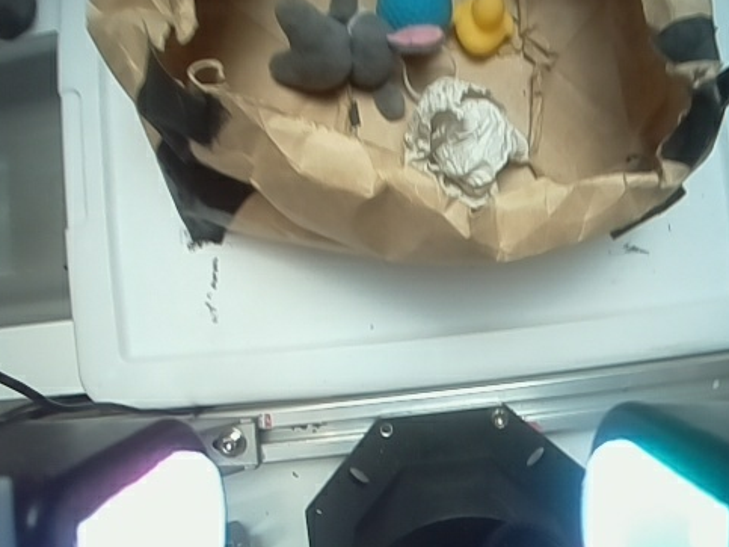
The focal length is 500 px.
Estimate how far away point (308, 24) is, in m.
0.23
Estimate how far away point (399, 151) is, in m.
0.28
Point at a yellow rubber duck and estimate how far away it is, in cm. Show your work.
Pixel: (483, 24)
Edge pixels: (458, 42), (505, 6)
Size in pixels = sqrt((505 - 458)**2 + (42 - 6)**2) = 59 px
Physical size ~ 3.0 cm
Depth = focal length * physical size / size in pixels = 500 * 3.0 / 59 = 25.4 cm
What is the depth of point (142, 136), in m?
0.28
